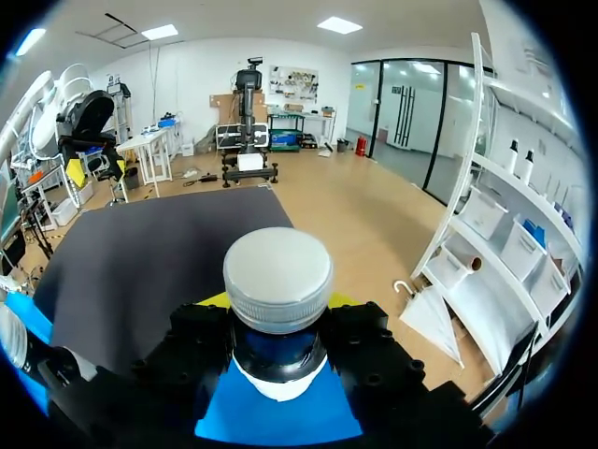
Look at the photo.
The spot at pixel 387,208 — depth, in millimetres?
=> 2132 mm.
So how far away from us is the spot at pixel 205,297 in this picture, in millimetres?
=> 264 mm.
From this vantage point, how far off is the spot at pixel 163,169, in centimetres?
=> 234.6 cm.
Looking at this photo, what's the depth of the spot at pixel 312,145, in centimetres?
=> 394.9 cm.
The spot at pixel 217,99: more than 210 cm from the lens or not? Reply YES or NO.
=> YES.
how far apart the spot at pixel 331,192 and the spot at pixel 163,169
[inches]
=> 91.0 in.
